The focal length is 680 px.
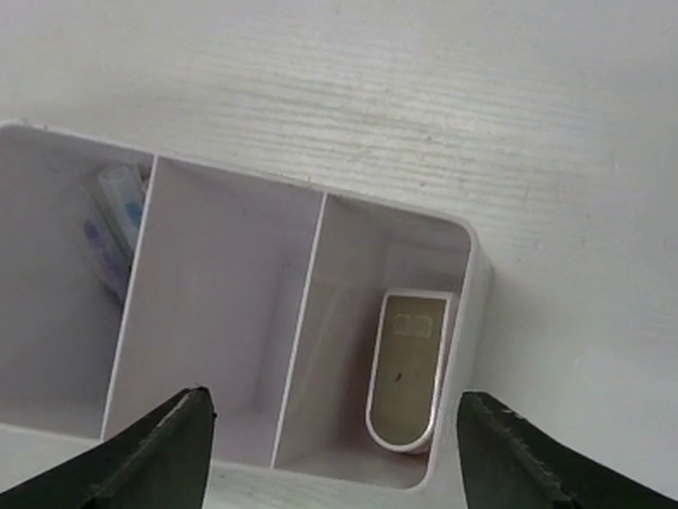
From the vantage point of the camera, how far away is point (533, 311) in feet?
0.928

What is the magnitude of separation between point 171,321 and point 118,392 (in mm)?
32

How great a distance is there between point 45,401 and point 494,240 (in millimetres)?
189

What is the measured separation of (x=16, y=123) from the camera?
21.1 centimetres

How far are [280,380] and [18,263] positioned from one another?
0.417ft

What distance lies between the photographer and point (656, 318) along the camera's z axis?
268 mm

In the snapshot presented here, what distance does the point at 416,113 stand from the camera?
311 millimetres

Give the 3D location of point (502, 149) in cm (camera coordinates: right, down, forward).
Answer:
(7.0, -4.5, 29.7)

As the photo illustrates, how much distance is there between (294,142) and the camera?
0.327 metres

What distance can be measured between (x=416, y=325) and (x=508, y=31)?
0.454ft

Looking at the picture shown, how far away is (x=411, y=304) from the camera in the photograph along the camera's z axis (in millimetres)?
264

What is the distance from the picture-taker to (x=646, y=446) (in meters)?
0.262

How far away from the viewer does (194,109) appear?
1.135 ft

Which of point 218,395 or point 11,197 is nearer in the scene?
point 11,197

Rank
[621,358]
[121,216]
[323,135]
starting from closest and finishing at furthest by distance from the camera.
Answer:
[121,216], [621,358], [323,135]

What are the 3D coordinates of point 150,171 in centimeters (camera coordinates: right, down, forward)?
(-6.3, -2.8, 23.0)

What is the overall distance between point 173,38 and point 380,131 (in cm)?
12.4

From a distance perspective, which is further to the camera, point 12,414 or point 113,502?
point 12,414

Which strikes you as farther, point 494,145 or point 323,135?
point 323,135

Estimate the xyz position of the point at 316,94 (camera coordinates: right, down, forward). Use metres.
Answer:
(-0.011, -0.075, 0.327)

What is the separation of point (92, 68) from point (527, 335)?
0.863 feet

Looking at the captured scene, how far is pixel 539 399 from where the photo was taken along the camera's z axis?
0.909ft

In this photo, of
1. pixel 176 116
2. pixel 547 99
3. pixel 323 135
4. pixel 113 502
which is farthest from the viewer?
pixel 176 116
